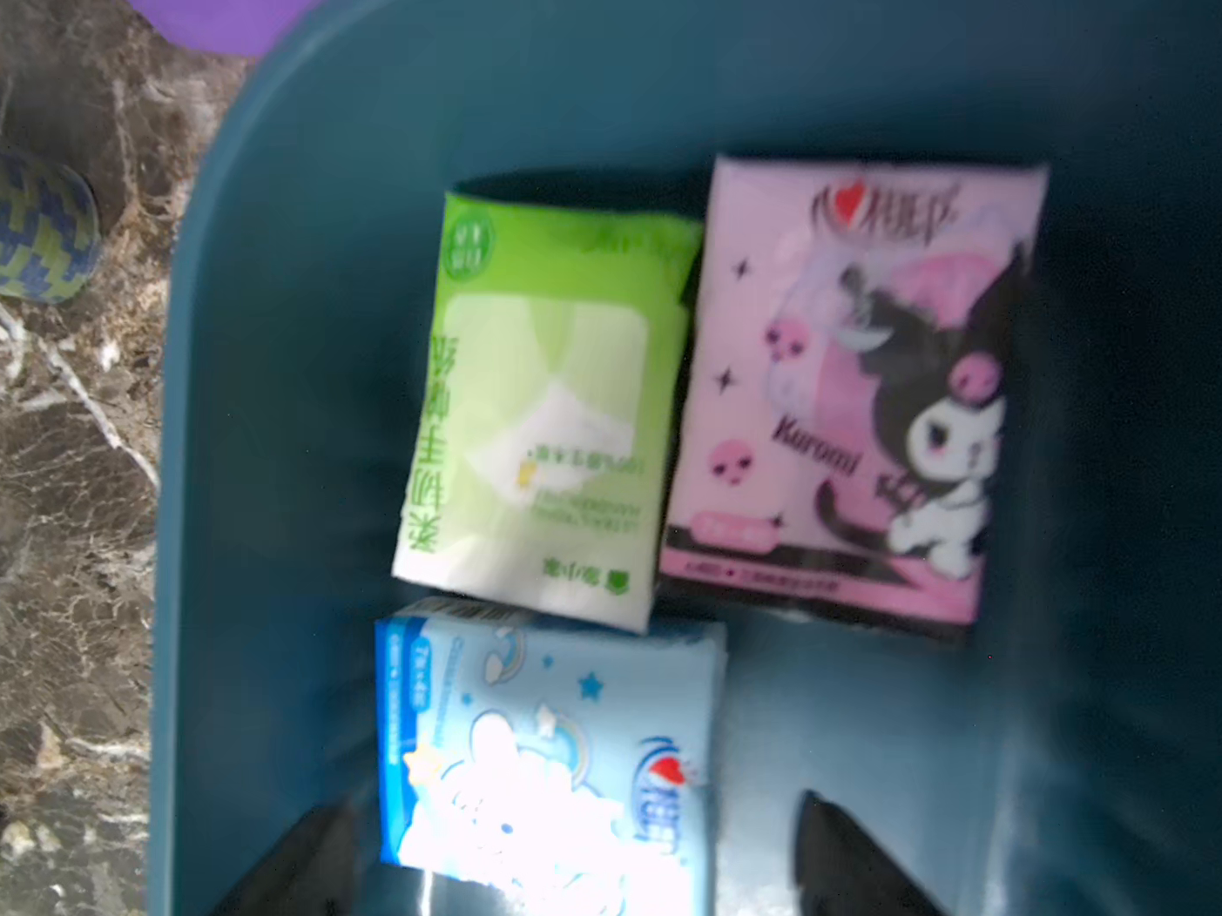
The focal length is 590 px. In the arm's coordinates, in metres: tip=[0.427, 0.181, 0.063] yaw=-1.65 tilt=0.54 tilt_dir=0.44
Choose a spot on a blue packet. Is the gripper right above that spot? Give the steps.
Blue packet: at (555, 704)
Going straight down, the gripper lands at: (597, 772)
Offset right in the picture ≈ -0.009 m
Offset up in the picture ≈ 0.011 m
Picture right, in the arm's axes = (cos(yaw), sin(yaw)) = (cos(-1.65), sin(-1.65)) = (-0.079, -0.997)
Picture up, in the arm's axes = (-sin(yaw), cos(yaw)) = (0.997, -0.079)
Move = offset right · picture right + offset up · picture up = -0.009 · (-0.079, -0.997) + 0.011 · (0.997, -0.079) = (0.012, 0.008) m
Target = tip + move = (0.427, 0.181) + (0.012, 0.008) = (0.439, 0.189) m
Length of the move = √(0.012² + 0.008²) = 0.014 m
Lined up (within 0.02 m)? 0.014 < 0.02, so yes
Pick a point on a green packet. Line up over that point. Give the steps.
Green packet: at (545, 407)
Going straight down, the gripper lands at: (597, 772)
Offset right in the picture ≈ -0.009 m
Offset up in the picture ≈ 0.064 m
Picture right, in the arm's axes = (cos(yaw), sin(yaw)) = (cos(-1.65), sin(-1.65)) = (-0.079, -0.997)
Picture up, in the arm's axes = (-sin(yaw), cos(yaw)) = (0.997, -0.079)
Move = offset right · picture right + offset up · picture up = -0.009 · (-0.079, -0.997) + 0.064 · (0.997, -0.079) = (0.065, 0.004) m
Target = tip + move = (0.427, 0.181) + (0.065, 0.004) = (0.492, 0.185) m
Length of the move = √(0.065² + 0.004²) = 0.065 m
Lined up before moving (within 0.02 m)? 0.065 ≥ 0.02, so no
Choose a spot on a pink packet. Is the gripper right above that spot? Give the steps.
Pink packet: at (842, 388)
Going straight down, the gripper lands at: (597, 772)
Offset right in the picture ≈ 0.041 m
Offset up in the picture ≈ 0.066 m
Picture right, in the arm's axes = (cos(yaw), sin(yaw)) = (cos(-1.65), sin(-1.65)) = (-0.079, -0.997)
Picture up, in the arm's axes = (-sin(yaw), cos(yaw)) = (0.997, -0.079)
Move = offset right · picture right + offset up · picture up = 0.041 · (-0.079, -0.997) + 0.066 · (0.997, -0.079) = (0.063, -0.046) m
Target = tip + move = (0.427, 0.181) + (0.063, -0.046) = (0.490, 0.135) m
Length of the move = √(0.063² + (-0.046)²) = 0.078 m
Lined up (within 0.02 m)? 0.078 ≥ 0.02, so no
